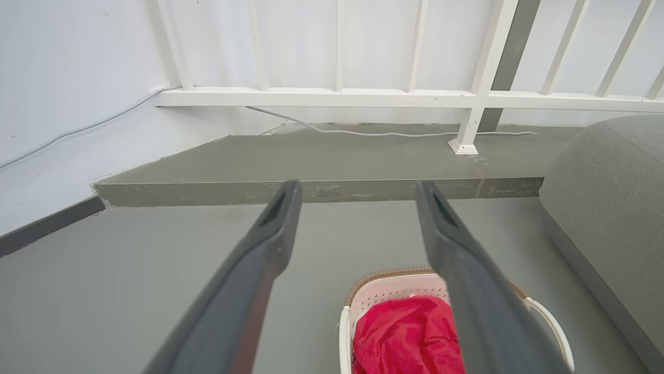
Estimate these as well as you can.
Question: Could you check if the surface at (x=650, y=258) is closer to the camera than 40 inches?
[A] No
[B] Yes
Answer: [B] Yes

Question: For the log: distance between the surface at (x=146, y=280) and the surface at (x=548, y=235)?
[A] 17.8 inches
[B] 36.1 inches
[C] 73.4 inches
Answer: [B] 36.1 inches

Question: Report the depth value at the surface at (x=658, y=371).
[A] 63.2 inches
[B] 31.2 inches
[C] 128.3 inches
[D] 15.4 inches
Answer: [D] 15.4 inches

